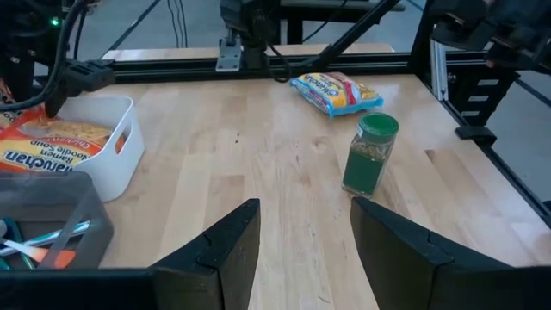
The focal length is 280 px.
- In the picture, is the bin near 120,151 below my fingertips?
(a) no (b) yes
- (a) no
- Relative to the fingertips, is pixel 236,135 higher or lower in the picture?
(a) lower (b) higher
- (b) higher
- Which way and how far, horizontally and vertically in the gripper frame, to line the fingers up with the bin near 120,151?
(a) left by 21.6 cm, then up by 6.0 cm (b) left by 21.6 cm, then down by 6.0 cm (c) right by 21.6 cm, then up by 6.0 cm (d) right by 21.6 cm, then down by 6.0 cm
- (b) left by 21.6 cm, then down by 6.0 cm
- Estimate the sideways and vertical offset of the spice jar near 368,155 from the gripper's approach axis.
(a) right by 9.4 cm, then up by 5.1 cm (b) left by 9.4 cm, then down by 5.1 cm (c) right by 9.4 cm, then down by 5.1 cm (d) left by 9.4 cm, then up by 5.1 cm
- (c) right by 9.4 cm, then down by 5.1 cm
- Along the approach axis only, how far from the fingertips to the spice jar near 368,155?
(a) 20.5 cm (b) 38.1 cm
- (a) 20.5 cm
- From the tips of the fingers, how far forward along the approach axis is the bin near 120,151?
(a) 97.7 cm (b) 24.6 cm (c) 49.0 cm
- (b) 24.6 cm
